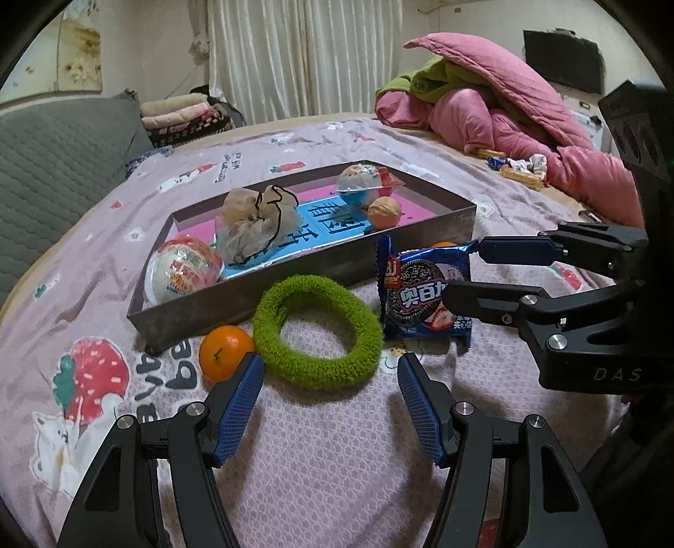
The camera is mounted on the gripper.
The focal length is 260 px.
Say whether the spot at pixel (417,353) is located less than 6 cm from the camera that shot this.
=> no
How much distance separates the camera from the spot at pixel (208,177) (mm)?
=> 491
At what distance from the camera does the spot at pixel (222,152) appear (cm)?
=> 67.7
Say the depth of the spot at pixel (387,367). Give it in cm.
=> 14.4
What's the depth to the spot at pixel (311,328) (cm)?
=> 16.7
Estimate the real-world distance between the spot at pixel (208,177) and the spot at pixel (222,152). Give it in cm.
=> 26.5
